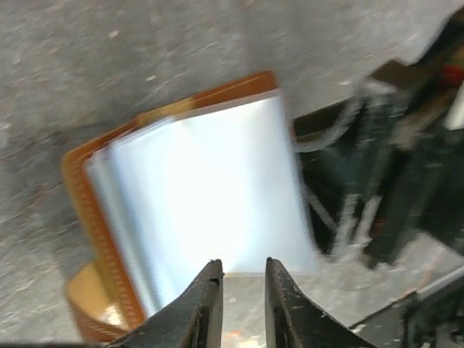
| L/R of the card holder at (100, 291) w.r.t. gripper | Left |
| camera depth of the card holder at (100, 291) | 21.4 centimeters |
